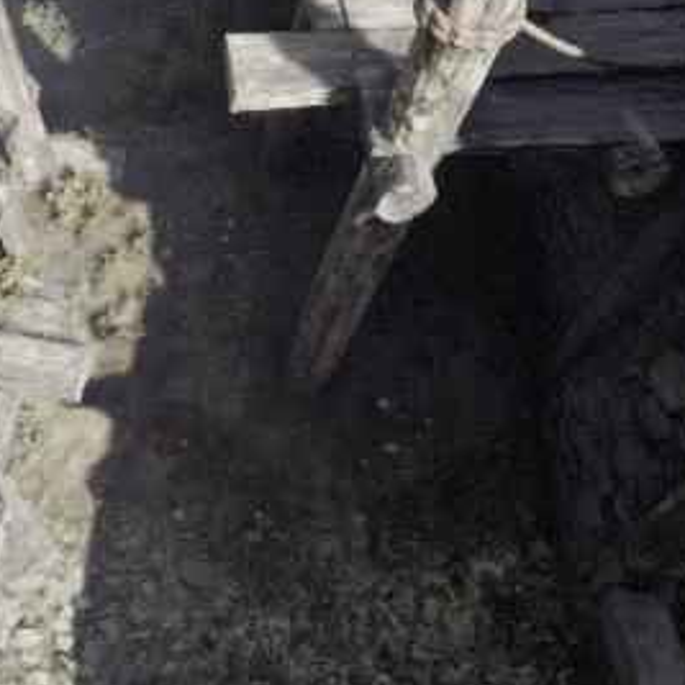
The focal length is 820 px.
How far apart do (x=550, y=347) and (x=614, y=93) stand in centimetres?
251

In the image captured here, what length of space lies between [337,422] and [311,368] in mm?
723

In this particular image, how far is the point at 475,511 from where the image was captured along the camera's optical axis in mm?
7360

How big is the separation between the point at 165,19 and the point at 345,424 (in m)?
5.57

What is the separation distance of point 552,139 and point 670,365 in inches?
71.6

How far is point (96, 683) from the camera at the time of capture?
20.0 ft

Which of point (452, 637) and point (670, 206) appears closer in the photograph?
point (670, 206)

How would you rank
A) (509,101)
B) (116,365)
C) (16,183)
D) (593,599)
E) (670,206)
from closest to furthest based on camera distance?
(509,101), (670,206), (593,599), (116,365), (16,183)

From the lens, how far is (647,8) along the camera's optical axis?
596 centimetres

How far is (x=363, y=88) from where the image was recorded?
17.2 feet

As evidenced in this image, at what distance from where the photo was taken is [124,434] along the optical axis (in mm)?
6885

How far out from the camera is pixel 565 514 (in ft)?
23.2

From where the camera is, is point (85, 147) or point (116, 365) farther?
point (85, 147)

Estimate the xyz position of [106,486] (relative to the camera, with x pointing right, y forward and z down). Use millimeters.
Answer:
(-2055, 6768, 1248)

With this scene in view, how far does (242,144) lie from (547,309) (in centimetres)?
335

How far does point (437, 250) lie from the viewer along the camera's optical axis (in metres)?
7.45

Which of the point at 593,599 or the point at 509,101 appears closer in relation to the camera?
the point at 509,101

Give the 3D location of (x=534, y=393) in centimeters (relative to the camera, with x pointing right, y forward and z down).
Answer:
(159, 759, 50)

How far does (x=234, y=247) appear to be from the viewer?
767cm

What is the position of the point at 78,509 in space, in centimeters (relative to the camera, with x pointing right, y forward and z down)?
(-228, 665, 143)

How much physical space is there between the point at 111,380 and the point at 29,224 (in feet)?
5.76

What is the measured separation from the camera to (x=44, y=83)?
8.69 m

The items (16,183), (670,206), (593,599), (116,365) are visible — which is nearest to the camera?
(670,206)
